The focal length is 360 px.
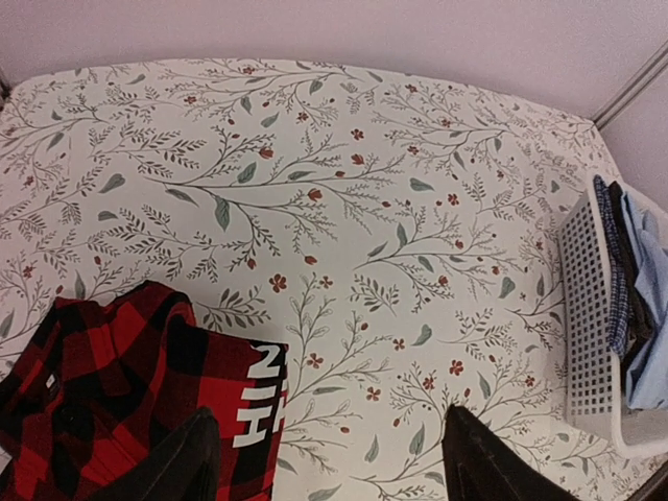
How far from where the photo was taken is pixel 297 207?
36.4 centimetres

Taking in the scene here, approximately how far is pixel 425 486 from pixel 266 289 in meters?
0.24

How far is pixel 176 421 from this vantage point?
0.18m

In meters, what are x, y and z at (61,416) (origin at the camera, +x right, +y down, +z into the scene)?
(-0.200, 0.127, 0.191)

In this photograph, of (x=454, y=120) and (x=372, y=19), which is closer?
(x=372, y=19)

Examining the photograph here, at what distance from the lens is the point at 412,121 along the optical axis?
0.46 meters

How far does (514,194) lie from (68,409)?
55.1 cm

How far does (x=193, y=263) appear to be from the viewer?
0.32 meters

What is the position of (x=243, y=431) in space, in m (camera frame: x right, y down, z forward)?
(-0.055, 0.118, 0.201)

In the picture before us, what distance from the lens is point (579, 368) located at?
32.4cm

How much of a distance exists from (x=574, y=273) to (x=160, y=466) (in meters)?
0.47

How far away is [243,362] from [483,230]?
329mm

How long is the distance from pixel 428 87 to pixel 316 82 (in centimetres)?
18.0

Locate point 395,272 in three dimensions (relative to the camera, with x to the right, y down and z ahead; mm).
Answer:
(65, 28, 358)

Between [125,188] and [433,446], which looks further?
[125,188]

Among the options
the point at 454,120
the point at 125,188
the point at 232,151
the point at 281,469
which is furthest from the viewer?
the point at 454,120

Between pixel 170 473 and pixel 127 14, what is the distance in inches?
19.76

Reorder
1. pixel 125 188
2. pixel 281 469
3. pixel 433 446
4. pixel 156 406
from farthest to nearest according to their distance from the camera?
pixel 125 188
pixel 433 446
pixel 281 469
pixel 156 406

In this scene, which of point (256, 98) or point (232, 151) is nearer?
point (232, 151)

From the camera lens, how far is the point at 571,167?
518mm

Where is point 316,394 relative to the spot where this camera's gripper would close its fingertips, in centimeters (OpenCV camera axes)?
(-1.3, 7.8, 20.1)

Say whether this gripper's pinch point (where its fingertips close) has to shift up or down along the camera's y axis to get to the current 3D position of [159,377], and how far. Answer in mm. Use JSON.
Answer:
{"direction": "down", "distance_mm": 31}

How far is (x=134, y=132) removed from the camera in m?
0.36

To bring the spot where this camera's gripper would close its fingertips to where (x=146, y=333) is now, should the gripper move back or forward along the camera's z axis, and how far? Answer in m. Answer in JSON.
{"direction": "forward", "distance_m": 0.148}

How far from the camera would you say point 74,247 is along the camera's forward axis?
29.2 centimetres

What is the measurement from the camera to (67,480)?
0.17 m

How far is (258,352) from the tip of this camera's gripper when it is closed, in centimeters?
12.7
